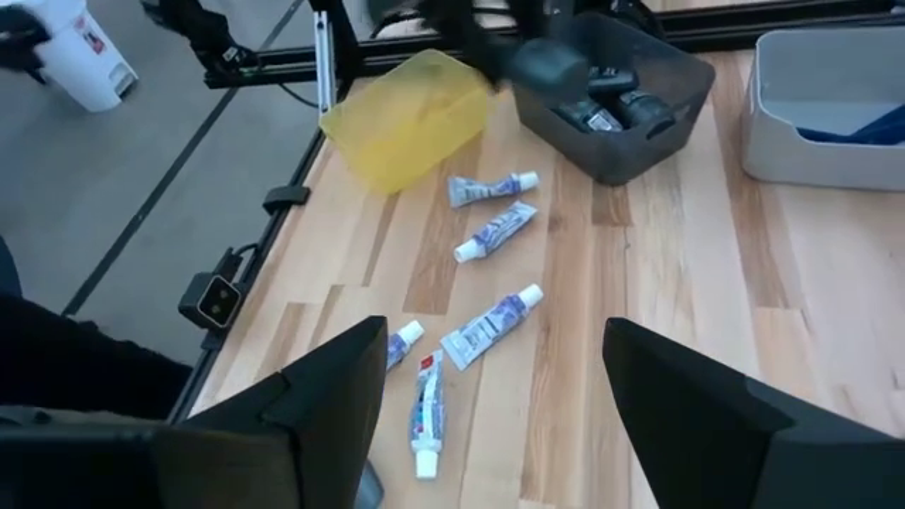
I'm trying to figure out the layout here. Is the dark grey bin at (614, 156) on the left or the right of the separate tube at (467, 341) in the photo?
Right
Is the dark grey bin at (614, 156) down or up from the separate tube at (467, 341), going by the image?
Up
Is advancing the gripper 20 cm too little to take its fingertips up to the dark grey bin at (614, 156)? Answer yes or no.
Yes
